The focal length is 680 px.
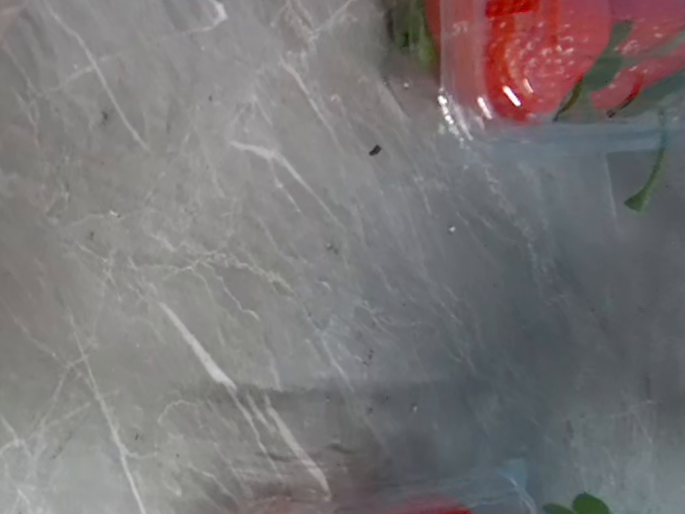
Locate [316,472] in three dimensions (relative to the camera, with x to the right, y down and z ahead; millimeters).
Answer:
(-8, 57, 198)

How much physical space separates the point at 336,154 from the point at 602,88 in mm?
64

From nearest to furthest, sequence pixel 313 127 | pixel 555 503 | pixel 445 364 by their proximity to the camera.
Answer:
pixel 313 127
pixel 445 364
pixel 555 503

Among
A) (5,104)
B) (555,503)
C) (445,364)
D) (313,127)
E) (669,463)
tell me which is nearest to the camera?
(5,104)

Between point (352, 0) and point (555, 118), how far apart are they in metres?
0.057

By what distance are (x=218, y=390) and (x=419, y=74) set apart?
10.4cm

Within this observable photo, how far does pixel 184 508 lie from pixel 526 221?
0.147 m

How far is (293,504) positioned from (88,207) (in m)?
0.098

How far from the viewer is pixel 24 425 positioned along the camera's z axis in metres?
0.134

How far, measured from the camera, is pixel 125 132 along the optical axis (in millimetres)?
148

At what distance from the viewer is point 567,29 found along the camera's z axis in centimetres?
18.9

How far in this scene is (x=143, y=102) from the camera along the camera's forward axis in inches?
5.95

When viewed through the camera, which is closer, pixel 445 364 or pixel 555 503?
pixel 445 364

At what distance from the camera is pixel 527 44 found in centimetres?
18.4

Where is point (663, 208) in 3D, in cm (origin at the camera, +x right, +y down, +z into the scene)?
(11.1, -1.6, 31.8)

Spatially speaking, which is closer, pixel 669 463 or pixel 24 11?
pixel 24 11

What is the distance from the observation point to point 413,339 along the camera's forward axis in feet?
0.730

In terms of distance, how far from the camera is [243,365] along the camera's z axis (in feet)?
0.579

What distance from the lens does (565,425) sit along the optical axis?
28.3 centimetres

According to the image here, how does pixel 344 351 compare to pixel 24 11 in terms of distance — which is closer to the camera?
pixel 24 11

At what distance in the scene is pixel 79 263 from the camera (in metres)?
0.141

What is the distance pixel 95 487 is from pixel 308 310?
73 millimetres

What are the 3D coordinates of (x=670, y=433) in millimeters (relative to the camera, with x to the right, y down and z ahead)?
(123, 68, 337)
